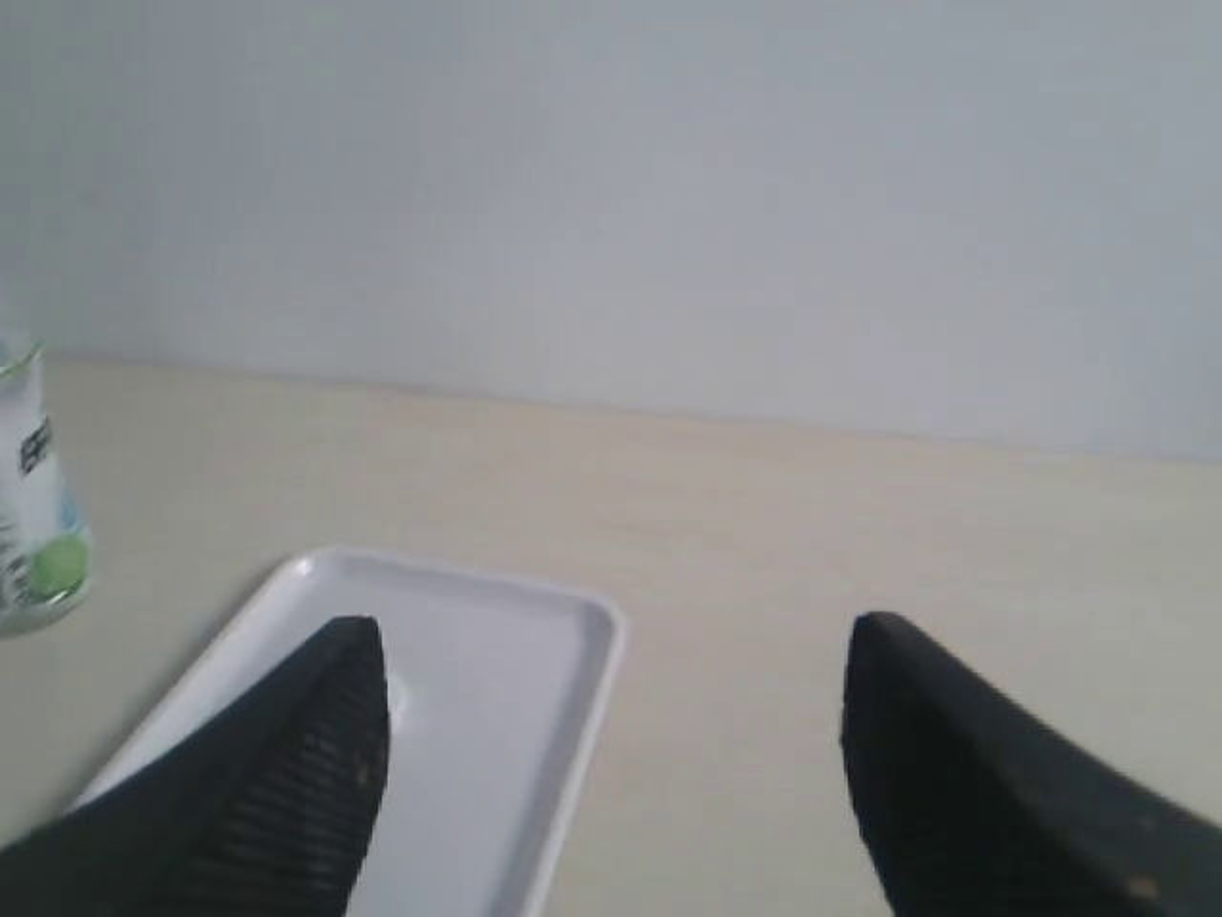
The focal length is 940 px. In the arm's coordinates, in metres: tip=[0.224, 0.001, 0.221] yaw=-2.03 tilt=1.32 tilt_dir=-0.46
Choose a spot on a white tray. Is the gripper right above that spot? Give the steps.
White tray: pixel (518, 671)
Where the gripper would land: below the picture
Error right in the picture: about -0.035 m
Error up in the picture: about 0.233 m
Picture right, in the arm's axes = (cos(yaw), sin(yaw)) = (cos(-2.03), sin(-2.03)) = (-0.443, -0.896)
Picture up, in the arm's axes = (-sin(yaw), cos(yaw)) = (0.896, -0.443)
Move = error right * picture right + error up * picture up = -0.035 * (-0.443, -0.896) + 0.233 * (0.896, -0.443) = (0.224, -0.072) m
Goal = tip + move = (0.224, 0.001) + (0.224, -0.072) = (0.448, -0.071) m
Distance to move = sqrt(0.224^2 + (-0.072)^2) = 0.235 m
Lined up (within 0.02 m)? 0.235 >= 0.02, so no
